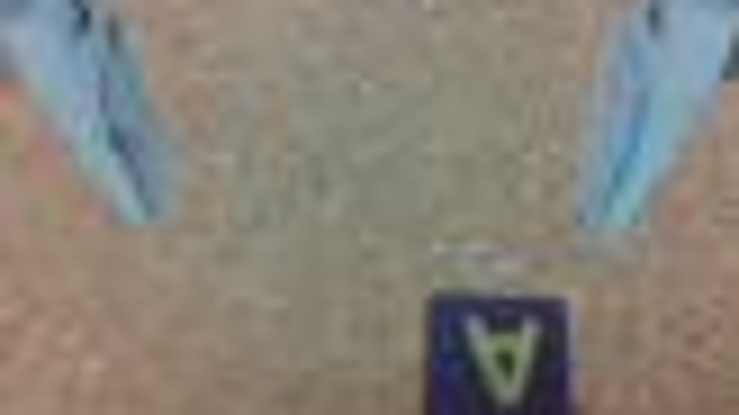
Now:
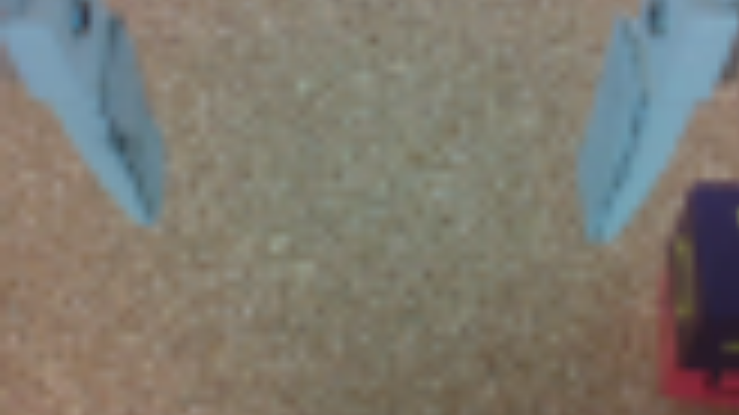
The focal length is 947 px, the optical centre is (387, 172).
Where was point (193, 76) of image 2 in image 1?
[7, 163]
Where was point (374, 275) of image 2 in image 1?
[160, 373]
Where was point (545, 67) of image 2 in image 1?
[359, 160]
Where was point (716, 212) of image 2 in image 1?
[447, 323]
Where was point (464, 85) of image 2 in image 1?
[277, 177]
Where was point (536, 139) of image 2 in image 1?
[341, 234]
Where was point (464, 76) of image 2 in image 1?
[278, 168]
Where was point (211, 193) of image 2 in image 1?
[7, 286]
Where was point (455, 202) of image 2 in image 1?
[252, 298]
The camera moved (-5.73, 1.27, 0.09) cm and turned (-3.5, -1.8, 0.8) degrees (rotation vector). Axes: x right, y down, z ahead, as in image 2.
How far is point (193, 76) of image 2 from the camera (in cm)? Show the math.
In image 1: (7, 163)
Lens distortion: small
With the camera's turn undone = (7, 163) rotated by (3.5, 1.8, -0.8) degrees = (40, 111)
Disparity in x = 40 - 193 = -153 px
Pixels from centre = 40 - 387 = -347 px
Depth = (focal length * move right - pixels from centre * move ahead) / disparity = (947 * (-5.73) - (-347) * 0.09) / (-153) = (-5426.31 - (-31.23)) / (-153) = -5395.08 / (-153) = 35.3 cm
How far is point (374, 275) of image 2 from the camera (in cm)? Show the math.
In image 1: (160, 373)
Lens distortion: small
With the camera's turn undone = (160, 373) rotated by (3.5, 1.8, -0.8) degrees = (196, 315)
Disparity in x = 196 - 374 = -178 px
Pixels from centre = 196 - 387 = -191 px
Depth = (focal length * move right - pixels from centre * move ahead) / disparity = (947 * (-5.73) - (-191) * 0.09) / (-178) = (-5426.31 - (-17.19)) / (-178) = -5409.12 / (-178) = 30.4 cm
